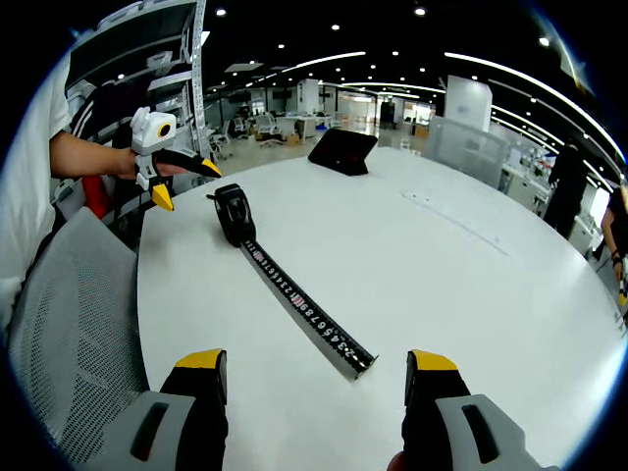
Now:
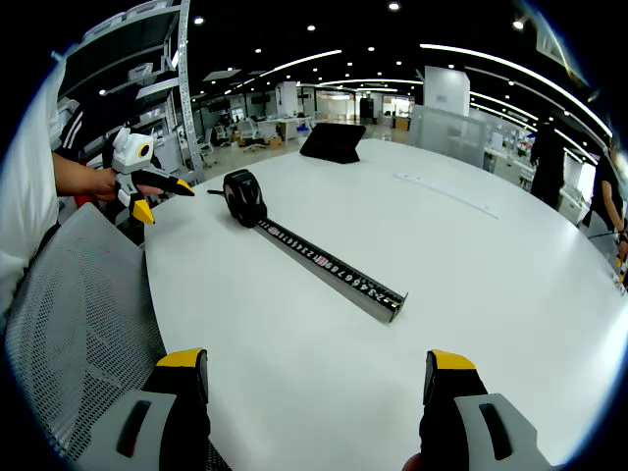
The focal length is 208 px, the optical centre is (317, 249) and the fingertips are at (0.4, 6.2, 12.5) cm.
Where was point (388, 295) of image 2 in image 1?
[358, 352]
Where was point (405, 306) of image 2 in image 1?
[374, 365]
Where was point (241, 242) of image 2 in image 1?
[226, 263]
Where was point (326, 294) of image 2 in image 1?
[298, 337]
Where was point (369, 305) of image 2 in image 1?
[337, 359]
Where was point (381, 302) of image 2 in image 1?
[348, 359]
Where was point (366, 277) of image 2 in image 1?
[339, 328]
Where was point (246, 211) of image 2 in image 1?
[233, 230]
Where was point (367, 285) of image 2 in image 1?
[339, 336]
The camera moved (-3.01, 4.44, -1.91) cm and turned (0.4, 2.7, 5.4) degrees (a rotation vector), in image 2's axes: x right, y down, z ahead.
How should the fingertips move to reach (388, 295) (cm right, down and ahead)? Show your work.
Same point in image 1: (358, 352)
Lens distortion: too large to triangulate
Depth ≈ 18.4 cm
Right of the camera ≈ 6.7 cm
Down from the camera ≈ 4.3 cm
Offset = (right, down, depth) - fingertips = (6.7, 4.3, 18.4) - (0.4, 6.2, 12.5) = (6.3, -1.9, 5.9) cm
If I closed now, would that point be between the fingertips? no
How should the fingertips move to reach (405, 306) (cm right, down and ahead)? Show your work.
Same point in image 1: (374, 365)
Lens distortion: too large to triangulate
Depth ≈ 18.4 cm
Right of the camera ≈ 8.6 cm
Down from the camera ≈ 5.5 cm
Offset = (right, down, depth) - fingertips = (8.6, 5.5, 18.4) - (0.4, 6.2, 12.5) = (8.2, -0.7, 5.9) cm
If I closed now, would that point be between the fingertips? no
